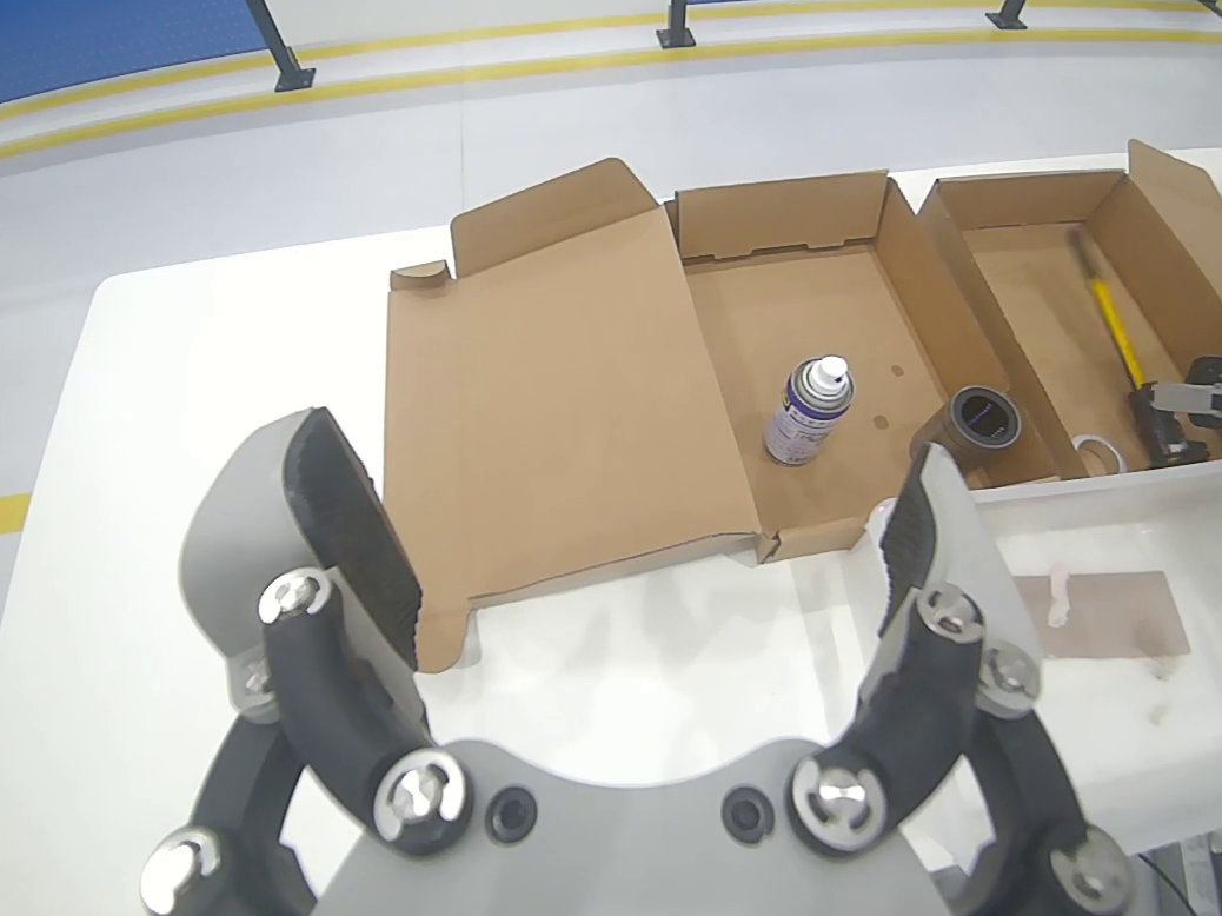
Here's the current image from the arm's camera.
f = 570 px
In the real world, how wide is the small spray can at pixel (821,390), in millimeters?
40mm.

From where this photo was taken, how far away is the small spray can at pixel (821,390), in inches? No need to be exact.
14in.

